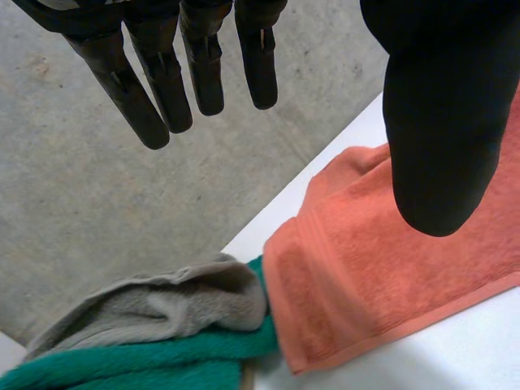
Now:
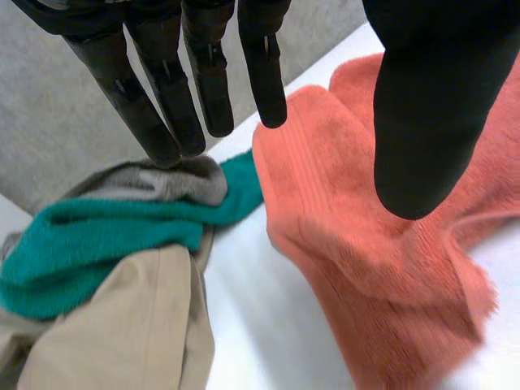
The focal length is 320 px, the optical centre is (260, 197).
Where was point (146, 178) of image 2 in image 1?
[158, 304]
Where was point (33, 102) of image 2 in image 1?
[32, 209]
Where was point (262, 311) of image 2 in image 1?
out of view
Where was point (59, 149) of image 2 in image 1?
[59, 259]
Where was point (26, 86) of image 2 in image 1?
[25, 192]
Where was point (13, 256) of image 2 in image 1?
out of view
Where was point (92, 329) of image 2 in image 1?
out of view
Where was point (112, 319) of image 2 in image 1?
out of view
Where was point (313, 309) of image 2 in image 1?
out of view
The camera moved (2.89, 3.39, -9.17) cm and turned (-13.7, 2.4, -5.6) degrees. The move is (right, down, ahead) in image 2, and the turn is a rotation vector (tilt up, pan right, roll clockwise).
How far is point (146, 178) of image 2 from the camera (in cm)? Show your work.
Match in image 1: (158, 304)
Lens distortion: small
Without the rotation = (158, 304) rotated by (13.7, -2.4, 5.6) degrees = (142, 214)
Parallax in y = 214 - 178 = 36 px
Pixels from centre = 214 - 197 = 17 px
Depth = (focal length · move down - pixels from centre · move ahead) / parallax = (320 · 3.39 - 17 · (-9.17)) / 36 = (1084.8 - (-155.89)) / 36 = 1240.69 / 36 = 34.5 cm
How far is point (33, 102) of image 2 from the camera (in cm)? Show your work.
Match in image 1: (32, 209)
Lens distortion: small
Without the rotation = (32, 209) rotated by (13.7, -2.4, 5.6) degrees = (8, 106)
Parallax in x = 8 - 33 = -25 px
Pixels from centre = 8 - 260 = -252 px
Depth = (focal length · move right - pixels from centre · move ahead) / parallax = (320 · 2.89 - (-252) · (-9.17)) / (-25) = (924.8 - 2310.84) / (-25) = -1386.04 / (-25) = 55.4 cm
